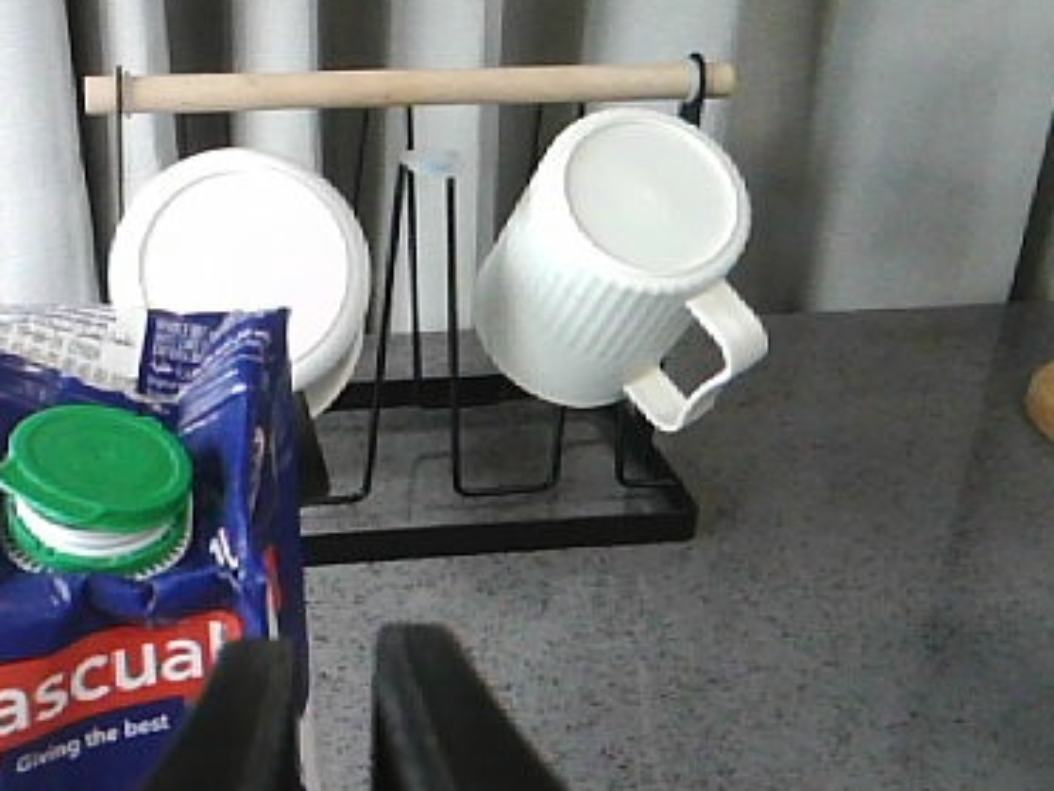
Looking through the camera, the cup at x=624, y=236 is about 48.0 cm away.
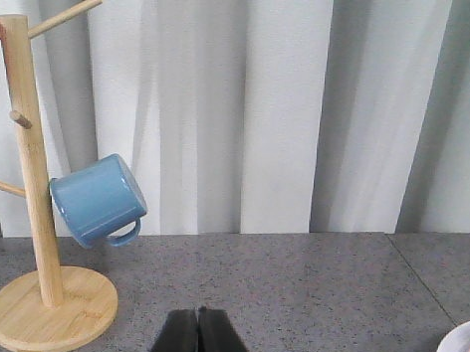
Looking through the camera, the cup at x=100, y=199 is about 44.5 cm away.
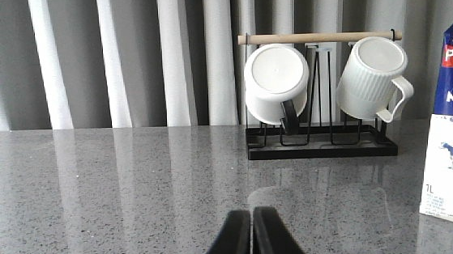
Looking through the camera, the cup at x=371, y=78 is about 54.0 cm away.
